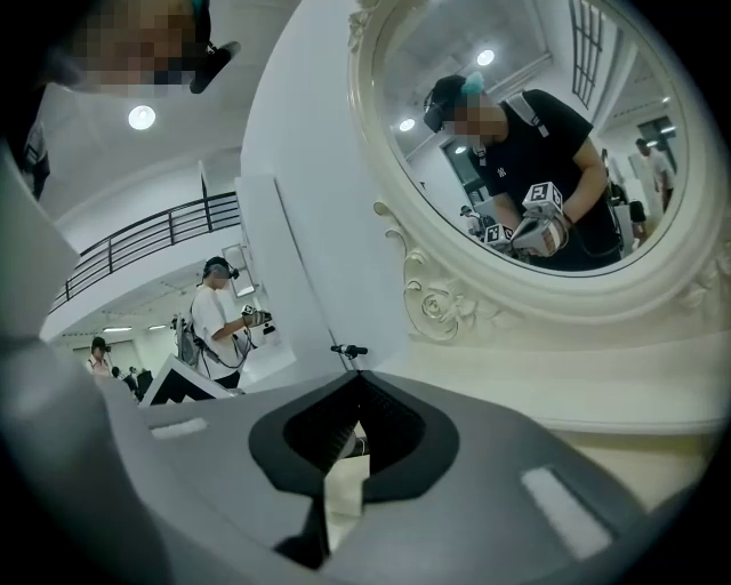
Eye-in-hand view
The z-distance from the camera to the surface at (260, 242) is 85.1 centimeters.
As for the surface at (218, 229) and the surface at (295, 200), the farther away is the surface at (218, 229).
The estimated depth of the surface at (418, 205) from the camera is 25.9 centimeters.
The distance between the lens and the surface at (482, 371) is 21.1 centimeters.
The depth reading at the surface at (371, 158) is 28.0 centimeters.
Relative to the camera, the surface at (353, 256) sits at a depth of 53.3 centimeters.
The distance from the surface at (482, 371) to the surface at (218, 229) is 392.1 centimeters.
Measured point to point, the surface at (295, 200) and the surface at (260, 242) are 30.2 centimeters apart.
